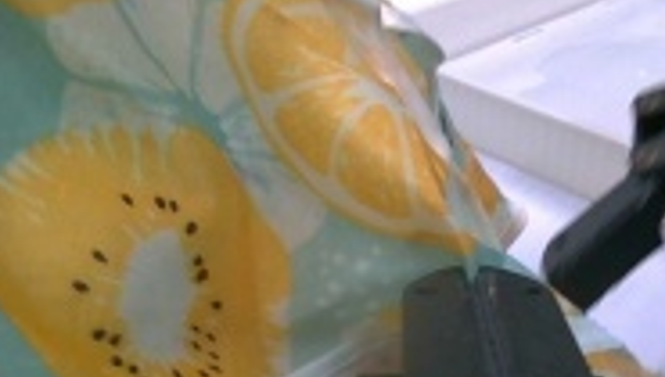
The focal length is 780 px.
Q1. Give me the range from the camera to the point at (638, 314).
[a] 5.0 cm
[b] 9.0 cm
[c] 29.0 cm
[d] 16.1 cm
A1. c

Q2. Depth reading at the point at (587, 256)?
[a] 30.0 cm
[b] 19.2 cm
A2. b

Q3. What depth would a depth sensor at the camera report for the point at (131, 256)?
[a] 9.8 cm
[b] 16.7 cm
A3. a

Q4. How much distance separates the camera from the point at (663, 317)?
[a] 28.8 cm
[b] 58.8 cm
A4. a

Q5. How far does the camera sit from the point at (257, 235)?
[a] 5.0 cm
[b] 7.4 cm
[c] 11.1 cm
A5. c

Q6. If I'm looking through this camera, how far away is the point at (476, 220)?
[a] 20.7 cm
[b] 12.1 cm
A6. b

